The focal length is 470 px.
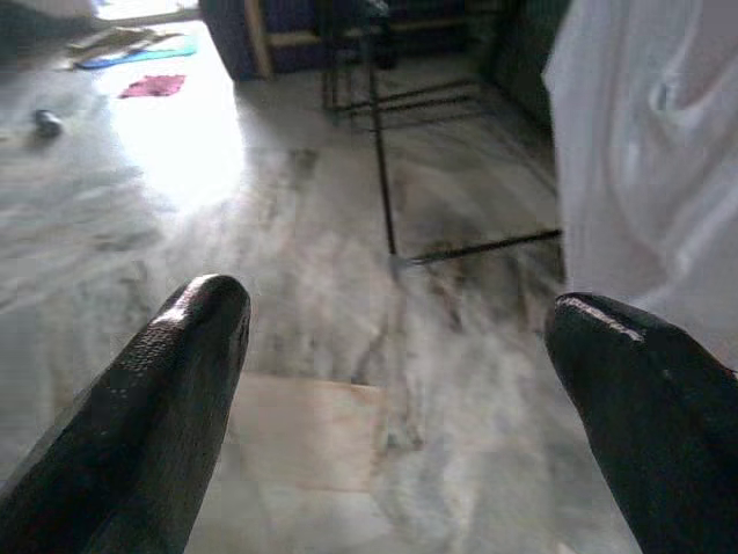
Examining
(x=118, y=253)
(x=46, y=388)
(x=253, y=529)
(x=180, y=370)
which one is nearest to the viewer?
(x=180, y=370)

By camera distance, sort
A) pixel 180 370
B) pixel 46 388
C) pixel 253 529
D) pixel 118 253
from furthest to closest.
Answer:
pixel 118 253 > pixel 46 388 > pixel 253 529 > pixel 180 370

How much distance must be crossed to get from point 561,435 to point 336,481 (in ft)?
1.31

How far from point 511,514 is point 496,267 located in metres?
0.54

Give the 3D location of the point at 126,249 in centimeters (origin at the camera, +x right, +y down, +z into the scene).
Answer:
(-62.1, -6.9, 121.7)

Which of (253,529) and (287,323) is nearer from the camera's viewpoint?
(253,529)

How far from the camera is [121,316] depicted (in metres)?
1.05

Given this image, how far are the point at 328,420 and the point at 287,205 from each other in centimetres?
65.2

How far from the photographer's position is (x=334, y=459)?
820 millimetres

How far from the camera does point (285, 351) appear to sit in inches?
38.30

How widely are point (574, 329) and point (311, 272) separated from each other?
3.438 ft

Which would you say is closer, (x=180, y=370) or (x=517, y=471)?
(x=180, y=370)

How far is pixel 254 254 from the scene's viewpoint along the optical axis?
3.869ft

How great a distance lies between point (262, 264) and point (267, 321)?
18.0 cm

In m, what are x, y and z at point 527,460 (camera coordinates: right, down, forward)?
(0.271, 0.314, 0.801)

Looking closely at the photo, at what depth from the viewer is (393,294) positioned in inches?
41.83

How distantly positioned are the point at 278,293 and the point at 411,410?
41.2cm

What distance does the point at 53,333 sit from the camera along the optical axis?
103.2 cm

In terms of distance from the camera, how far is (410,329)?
0.99 meters

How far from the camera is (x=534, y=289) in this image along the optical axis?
105.3 centimetres

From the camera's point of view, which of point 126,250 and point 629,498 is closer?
point 629,498

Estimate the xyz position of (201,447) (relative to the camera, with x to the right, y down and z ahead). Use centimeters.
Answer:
(-2.7, 2.8, 7.6)

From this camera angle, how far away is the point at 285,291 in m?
1.08
